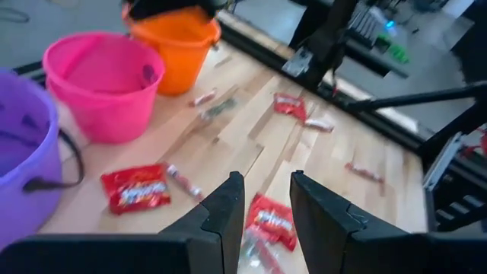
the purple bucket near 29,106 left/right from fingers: 25 centimetres left
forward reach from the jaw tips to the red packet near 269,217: 23 centimetres
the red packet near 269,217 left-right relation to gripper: right
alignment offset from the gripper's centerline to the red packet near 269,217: 3 centimetres right and 19 centimetres down
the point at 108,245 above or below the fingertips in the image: below
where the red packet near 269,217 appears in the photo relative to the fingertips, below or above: below
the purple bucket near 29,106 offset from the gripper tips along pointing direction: 17 centimetres
